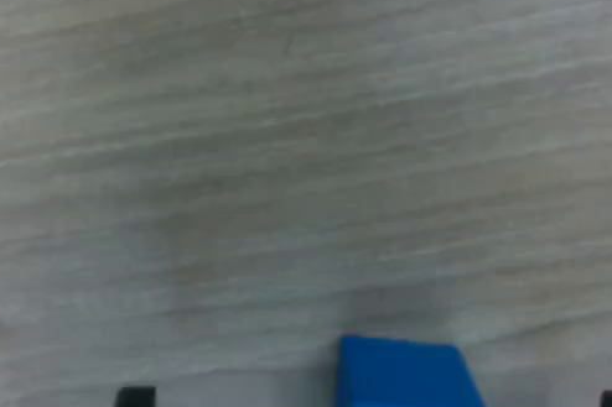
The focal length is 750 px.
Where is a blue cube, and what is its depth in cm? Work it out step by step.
Location: (400, 387)
Edges: (337, 386), (475, 386)
Span in pixels = 475 − 337 = 138 px
Physical span ≈ 2.7 cm
Distance from the camera = focal length × physical span / span in pixels = 750 × 2.7 / 138 = 14.7 cm
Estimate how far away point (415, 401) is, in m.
0.144
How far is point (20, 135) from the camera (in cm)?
16.4
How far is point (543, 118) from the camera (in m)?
0.152
